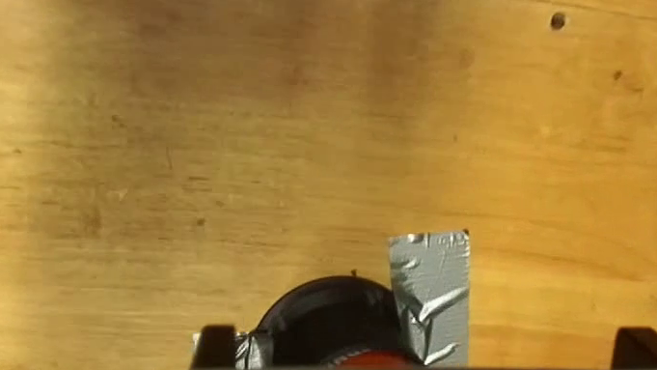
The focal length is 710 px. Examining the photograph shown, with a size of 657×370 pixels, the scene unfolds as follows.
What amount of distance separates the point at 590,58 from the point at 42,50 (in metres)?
0.294

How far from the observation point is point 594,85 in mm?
418

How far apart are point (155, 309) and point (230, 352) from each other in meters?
0.262

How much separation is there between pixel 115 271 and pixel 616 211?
0.976 feet

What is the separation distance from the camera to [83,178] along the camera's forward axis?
367mm

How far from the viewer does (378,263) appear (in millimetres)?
412

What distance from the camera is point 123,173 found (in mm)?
371

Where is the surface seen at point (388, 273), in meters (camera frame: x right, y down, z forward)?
(0.035, 0.052, 0.415)

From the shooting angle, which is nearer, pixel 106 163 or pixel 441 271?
pixel 106 163

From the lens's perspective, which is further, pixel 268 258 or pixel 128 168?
pixel 268 258

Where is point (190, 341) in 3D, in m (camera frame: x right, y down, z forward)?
(-0.079, 0.089, 0.396)

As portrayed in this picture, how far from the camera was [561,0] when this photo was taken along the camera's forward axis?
402 millimetres

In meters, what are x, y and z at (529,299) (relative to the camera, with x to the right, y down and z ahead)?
(0.123, 0.071, 0.438)

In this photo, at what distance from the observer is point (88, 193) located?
36.9cm

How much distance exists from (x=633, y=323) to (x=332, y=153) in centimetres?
22.9

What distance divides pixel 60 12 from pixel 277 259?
0.170 meters

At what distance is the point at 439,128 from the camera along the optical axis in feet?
1.326

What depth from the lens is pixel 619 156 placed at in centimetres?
43.0

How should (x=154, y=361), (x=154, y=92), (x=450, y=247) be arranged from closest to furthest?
(x=154, y=92) → (x=154, y=361) → (x=450, y=247)

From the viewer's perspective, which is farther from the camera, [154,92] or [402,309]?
[402,309]

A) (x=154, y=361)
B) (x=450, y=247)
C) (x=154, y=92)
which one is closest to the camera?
(x=154, y=92)

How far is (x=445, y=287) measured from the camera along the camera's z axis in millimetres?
424

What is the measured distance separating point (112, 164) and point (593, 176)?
277mm
